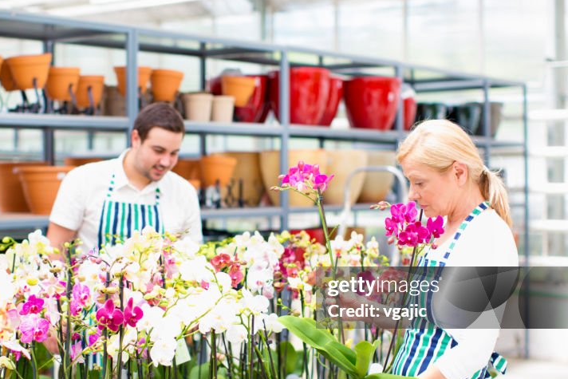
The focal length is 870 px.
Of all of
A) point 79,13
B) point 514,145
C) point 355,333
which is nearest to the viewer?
point 355,333

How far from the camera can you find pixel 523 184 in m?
7.52

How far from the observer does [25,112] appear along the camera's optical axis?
3.67 m

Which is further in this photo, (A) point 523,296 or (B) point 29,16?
(A) point 523,296

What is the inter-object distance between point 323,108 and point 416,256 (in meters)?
3.20

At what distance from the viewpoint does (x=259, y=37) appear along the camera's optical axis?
9.57 m

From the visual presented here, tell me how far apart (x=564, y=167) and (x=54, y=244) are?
5597mm

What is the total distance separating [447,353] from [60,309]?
2.30 ft

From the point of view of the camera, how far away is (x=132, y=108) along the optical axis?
12.8 feet

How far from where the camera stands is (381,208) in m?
1.73

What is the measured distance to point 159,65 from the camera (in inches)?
384

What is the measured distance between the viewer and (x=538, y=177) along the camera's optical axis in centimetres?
755

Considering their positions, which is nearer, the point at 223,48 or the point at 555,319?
the point at 555,319

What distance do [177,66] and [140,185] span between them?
704 cm

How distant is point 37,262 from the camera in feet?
5.68

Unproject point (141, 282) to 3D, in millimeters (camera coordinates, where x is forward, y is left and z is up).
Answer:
(1481, 244, -160)

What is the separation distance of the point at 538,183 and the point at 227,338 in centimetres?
620

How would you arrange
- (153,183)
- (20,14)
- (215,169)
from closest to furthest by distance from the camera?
(153,183), (20,14), (215,169)

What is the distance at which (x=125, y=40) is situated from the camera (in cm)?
398

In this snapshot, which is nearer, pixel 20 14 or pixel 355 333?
pixel 355 333

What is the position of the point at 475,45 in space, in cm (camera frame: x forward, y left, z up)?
(810, -175, 131)

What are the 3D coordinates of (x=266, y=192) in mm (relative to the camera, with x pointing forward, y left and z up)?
(4748, 98, -18)

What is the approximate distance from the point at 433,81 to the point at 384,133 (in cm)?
133
